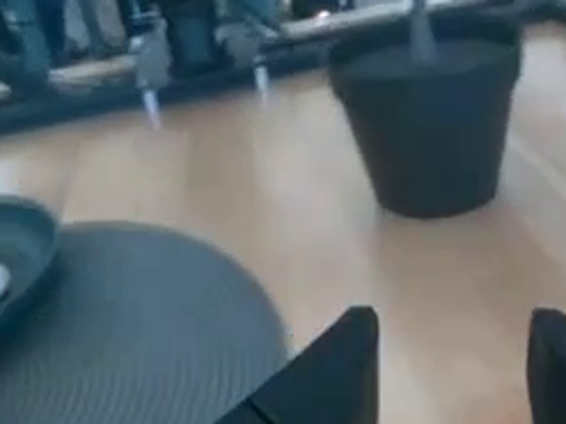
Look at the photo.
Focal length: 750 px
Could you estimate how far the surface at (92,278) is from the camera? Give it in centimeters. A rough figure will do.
Depth: 46 centimeters.

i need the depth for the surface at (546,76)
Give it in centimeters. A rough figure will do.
61 centimeters or so.

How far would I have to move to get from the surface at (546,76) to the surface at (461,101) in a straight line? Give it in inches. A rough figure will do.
approx 10 inches

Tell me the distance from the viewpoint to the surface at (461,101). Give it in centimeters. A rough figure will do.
Its depth is about 40 centimeters.

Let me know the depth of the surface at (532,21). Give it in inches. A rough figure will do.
Around 29 inches.

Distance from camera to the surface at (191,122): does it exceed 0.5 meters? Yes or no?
Yes.

